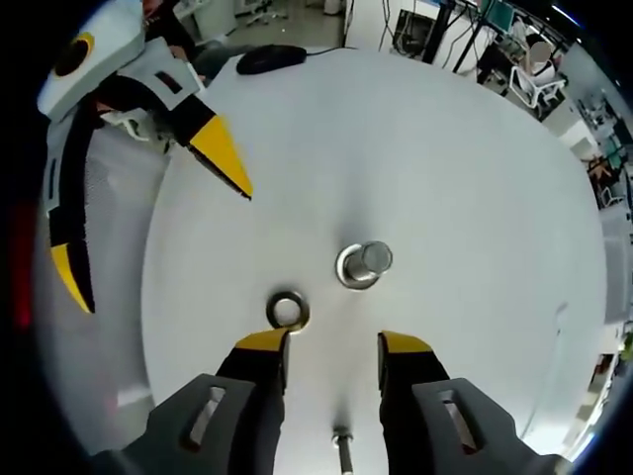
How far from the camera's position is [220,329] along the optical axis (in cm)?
15.5

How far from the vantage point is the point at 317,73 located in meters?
0.23

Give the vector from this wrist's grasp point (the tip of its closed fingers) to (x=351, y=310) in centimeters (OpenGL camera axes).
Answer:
(1.7, 0.7, -3.5)

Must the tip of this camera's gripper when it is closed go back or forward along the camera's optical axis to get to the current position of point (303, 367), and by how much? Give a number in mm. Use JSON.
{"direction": "forward", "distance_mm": 24}

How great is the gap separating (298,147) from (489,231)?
0.726 feet

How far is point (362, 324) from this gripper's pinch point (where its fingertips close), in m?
0.04

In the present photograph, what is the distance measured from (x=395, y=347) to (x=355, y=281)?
0.08 m

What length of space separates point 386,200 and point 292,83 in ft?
0.67

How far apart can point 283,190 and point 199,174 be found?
0.10m

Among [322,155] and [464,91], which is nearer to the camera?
[322,155]

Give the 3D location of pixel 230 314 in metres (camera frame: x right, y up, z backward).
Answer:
(-0.080, -0.062, -0.159)

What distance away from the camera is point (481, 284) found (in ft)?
0.54

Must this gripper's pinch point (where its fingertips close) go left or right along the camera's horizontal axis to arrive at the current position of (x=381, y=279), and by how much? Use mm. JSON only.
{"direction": "right", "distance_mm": 42}

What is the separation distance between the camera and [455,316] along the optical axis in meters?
0.16

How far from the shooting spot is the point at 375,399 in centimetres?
14.2

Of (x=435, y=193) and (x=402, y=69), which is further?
(x=402, y=69)

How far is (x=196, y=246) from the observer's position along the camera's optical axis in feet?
0.56

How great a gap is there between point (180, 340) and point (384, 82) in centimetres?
39.5

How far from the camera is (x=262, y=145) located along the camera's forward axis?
19.5 centimetres

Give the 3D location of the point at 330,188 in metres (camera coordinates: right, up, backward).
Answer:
(0.005, 0.047, -0.184)

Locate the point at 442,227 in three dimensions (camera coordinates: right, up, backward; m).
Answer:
(0.112, 0.014, -0.177)

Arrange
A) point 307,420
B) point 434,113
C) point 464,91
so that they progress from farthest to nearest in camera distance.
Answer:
1. point 464,91
2. point 434,113
3. point 307,420

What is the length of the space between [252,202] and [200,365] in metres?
0.16

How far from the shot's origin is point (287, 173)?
187 millimetres

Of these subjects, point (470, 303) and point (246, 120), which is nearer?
point (470, 303)

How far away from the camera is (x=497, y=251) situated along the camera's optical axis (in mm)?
172

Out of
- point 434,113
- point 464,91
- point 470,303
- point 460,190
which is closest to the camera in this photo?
point 470,303
